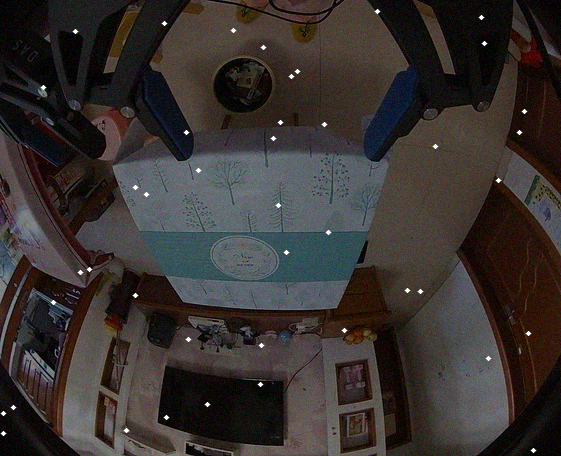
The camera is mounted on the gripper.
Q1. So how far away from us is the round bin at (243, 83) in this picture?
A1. 2.3 ft

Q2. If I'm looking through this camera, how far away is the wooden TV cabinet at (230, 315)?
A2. 5.0 ft

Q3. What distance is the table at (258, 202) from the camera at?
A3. 1.6 ft

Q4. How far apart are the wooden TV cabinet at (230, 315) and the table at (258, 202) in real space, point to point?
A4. 4.4 ft

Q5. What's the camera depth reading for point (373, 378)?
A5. 4.2 ft

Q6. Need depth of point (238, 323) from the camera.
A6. 5.2 ft

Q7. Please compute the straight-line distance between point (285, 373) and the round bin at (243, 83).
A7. 6.5 ft

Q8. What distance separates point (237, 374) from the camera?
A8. 4.8 ft

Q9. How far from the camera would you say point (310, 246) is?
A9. 1.9 ft

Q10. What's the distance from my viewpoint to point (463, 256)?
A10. 5.0 ft

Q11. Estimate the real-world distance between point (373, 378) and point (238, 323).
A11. 4.0 ft

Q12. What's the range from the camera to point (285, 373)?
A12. 4.8 ft

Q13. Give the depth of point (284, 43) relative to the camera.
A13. 2.4 ft

